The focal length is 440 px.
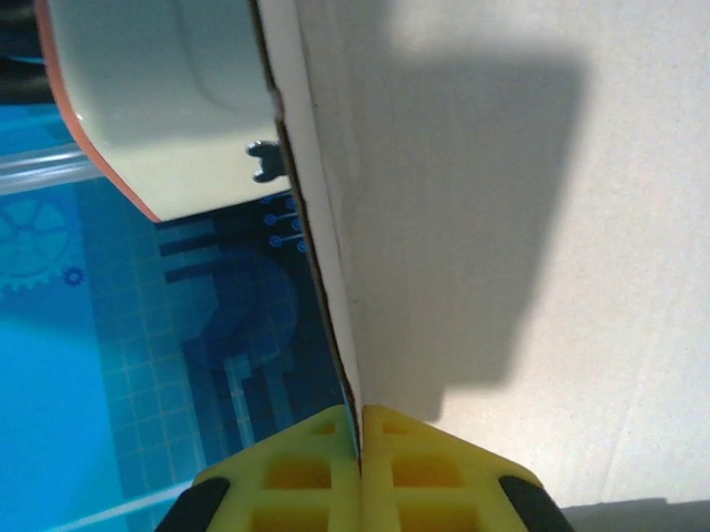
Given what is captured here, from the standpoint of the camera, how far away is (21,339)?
1.954 feet

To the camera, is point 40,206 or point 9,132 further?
point 40,206

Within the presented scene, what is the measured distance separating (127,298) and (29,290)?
0.135 m

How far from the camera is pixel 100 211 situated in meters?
0.653

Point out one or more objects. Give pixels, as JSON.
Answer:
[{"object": "box", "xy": [498, 277]}]

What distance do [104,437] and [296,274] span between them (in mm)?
341

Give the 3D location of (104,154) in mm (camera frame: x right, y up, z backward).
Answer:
(-107, 49, -183)

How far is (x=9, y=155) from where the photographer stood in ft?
2.018

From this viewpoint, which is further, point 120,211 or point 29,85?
point 120,211

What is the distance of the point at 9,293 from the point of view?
60.9 cm

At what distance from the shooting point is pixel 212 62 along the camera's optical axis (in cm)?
17.6

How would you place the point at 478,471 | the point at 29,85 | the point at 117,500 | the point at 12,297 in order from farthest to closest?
the point at 12,297 > the point at 117,500 > the point at 29,85 > the point at 478,471

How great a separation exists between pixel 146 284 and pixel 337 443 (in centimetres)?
63.7

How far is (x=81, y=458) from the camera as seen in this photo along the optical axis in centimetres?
56.8

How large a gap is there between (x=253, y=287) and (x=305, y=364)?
13.8 centimetres

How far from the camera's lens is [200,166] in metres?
0.216

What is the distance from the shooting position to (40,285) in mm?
616

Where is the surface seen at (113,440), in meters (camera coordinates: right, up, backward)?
(-0.326, -0.229, -0.578)
